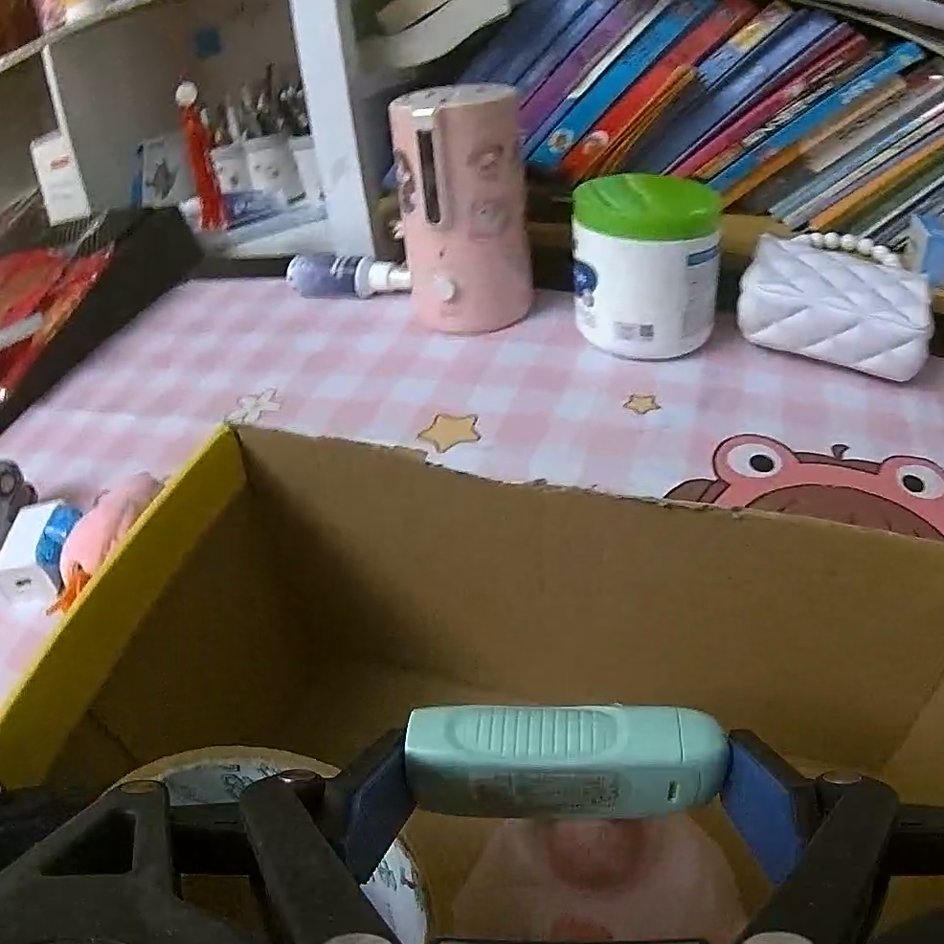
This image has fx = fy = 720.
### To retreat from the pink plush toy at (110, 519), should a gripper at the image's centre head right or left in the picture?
right

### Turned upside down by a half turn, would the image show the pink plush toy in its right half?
yes

